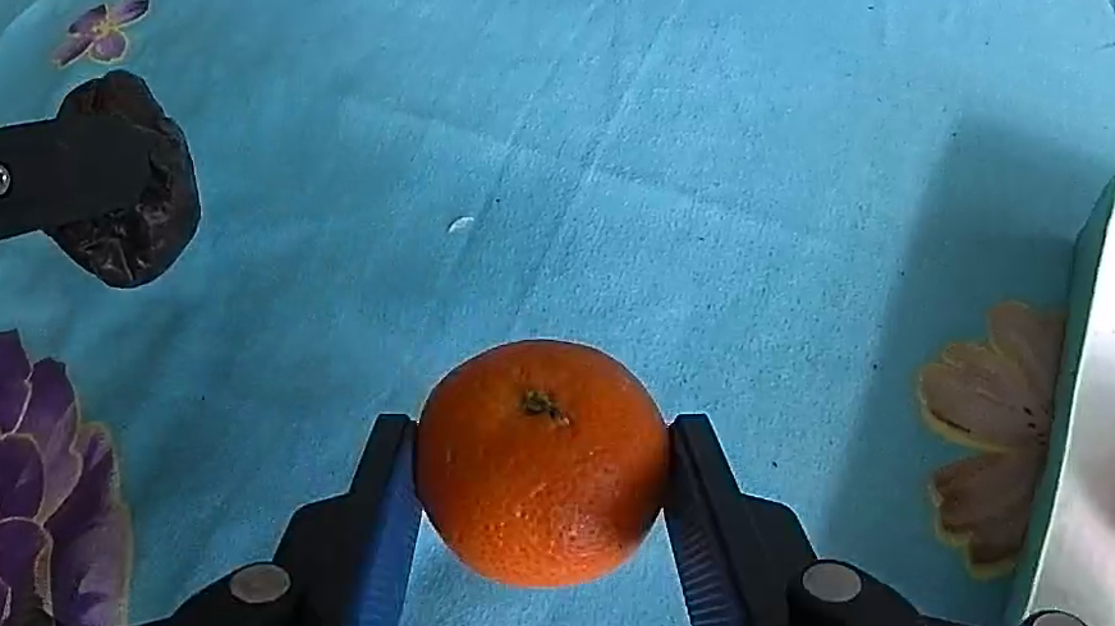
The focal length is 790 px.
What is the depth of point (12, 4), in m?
0.30
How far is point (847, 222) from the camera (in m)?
0.19
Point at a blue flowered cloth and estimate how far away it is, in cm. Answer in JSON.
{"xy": [776, 133], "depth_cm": 21.0}
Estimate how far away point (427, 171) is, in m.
0.22
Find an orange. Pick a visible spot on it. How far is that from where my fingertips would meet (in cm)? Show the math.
Where the fingertips would meet: at (541, 451), depth ~ 12.9 cm
Orange: at (541, 443), depth ~ 10.1 cm
Ahead = object depth - fingertip depth = 10.1 - 12.9 = -2.8 cm
Right of the fingertips ~ 0.0 cm
Down from the fingertips ~ -0.9 cm
Straight-line distance = sqrt(ahead**2 + right**2 + down**2) = sqrt((-2.8)**2 + 0.0**2 + (-0.9)**2) = 2.9 cm
